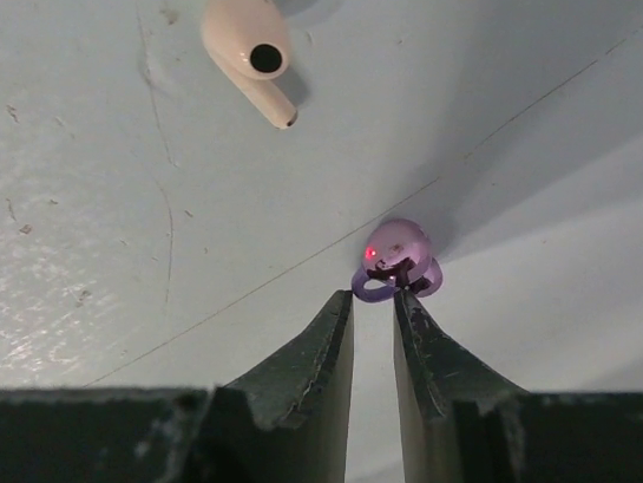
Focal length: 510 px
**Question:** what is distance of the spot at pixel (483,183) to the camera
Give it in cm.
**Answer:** The distance between the lens and the spot at pixel (483,183) is 13.6 cm.

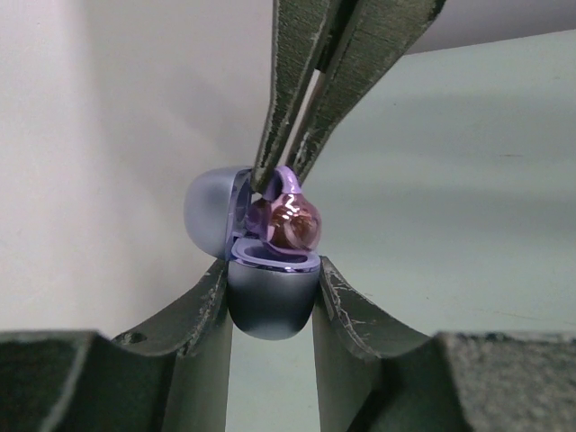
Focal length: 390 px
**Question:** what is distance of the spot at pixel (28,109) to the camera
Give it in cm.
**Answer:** The distance between the lens and the spot at pixel (28,109) is 42.1 cm.

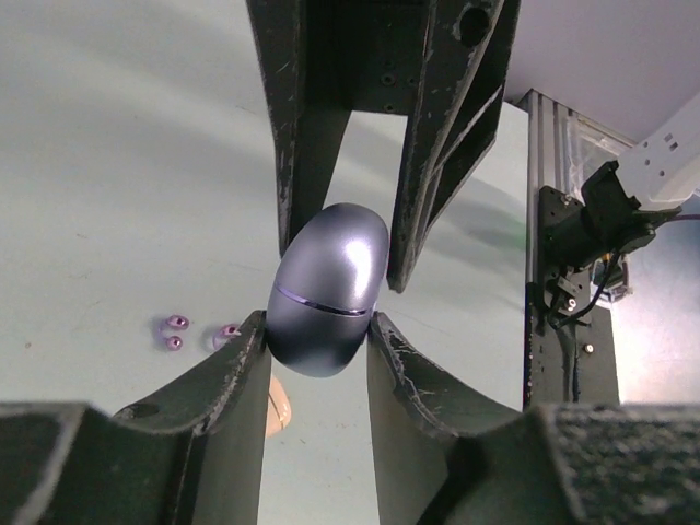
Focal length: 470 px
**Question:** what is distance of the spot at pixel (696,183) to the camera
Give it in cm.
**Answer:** The distance between the lens and the spot at pixel (696,183) is 45.8 cm.

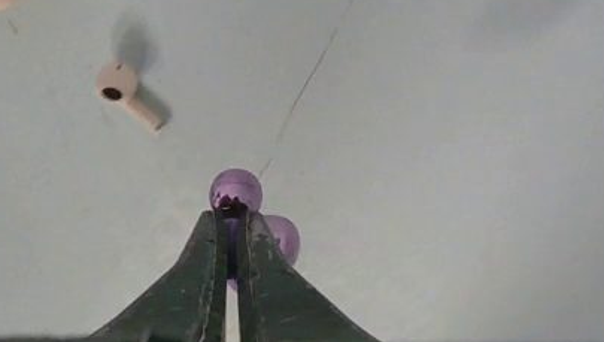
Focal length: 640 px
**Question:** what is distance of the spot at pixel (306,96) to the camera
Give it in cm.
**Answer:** The distance between the lens and the spot at pixel (306,96) is 21.5 cm.

